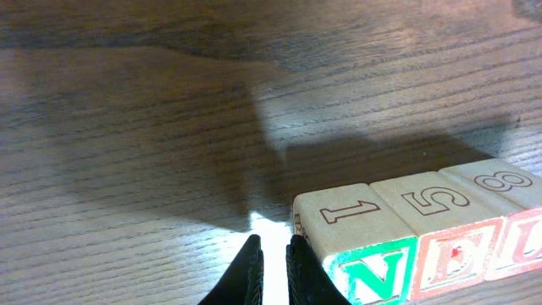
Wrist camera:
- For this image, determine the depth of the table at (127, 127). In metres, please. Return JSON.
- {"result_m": 0.078}
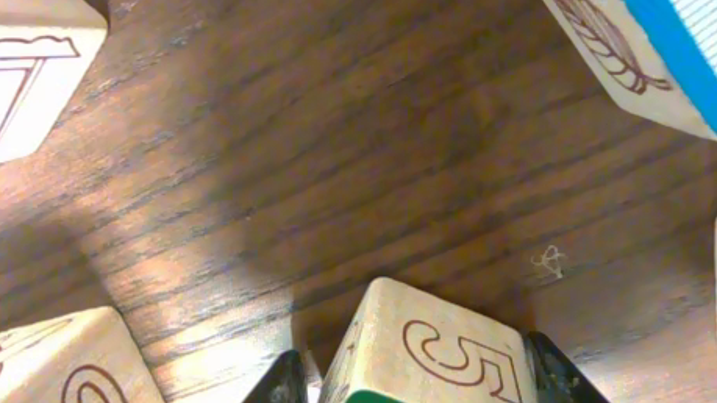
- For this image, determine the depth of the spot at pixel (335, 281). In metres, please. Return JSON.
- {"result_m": 0.095}
